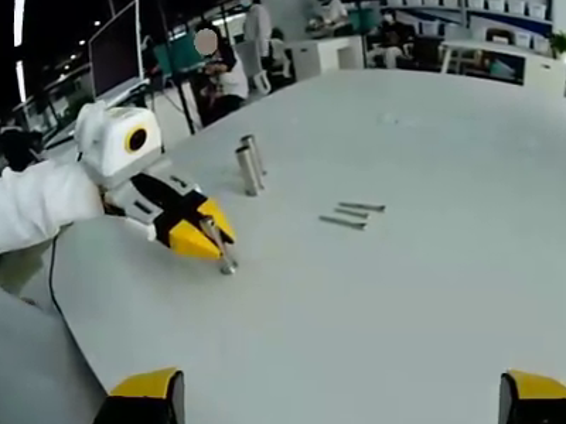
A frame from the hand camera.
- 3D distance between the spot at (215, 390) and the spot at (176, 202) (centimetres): 17.4
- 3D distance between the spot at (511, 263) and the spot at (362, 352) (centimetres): 15.9
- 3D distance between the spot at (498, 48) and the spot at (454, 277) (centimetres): 317.1
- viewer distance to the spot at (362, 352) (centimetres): 18.7
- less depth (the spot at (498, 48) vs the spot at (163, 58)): spot at (163, 58)
